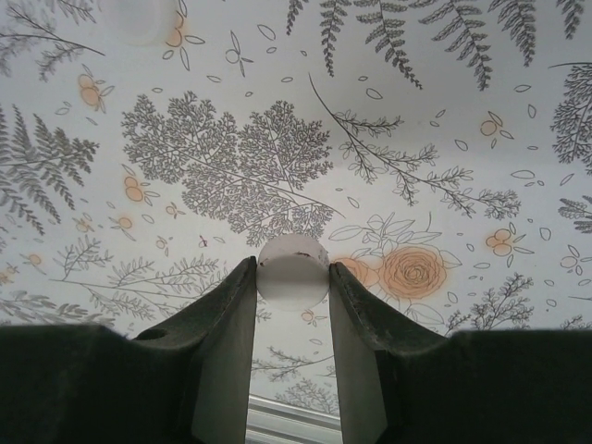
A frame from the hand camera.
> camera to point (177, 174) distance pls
Around 21.6 cm.
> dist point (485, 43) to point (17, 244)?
I'd say 32.0 cm.
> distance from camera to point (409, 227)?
About 20.9 cm.
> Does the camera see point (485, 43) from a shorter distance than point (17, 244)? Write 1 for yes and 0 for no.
1
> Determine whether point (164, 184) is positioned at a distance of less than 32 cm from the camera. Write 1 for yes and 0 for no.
1
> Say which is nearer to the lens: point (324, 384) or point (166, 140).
It looks like point (166, 140) is nearer.
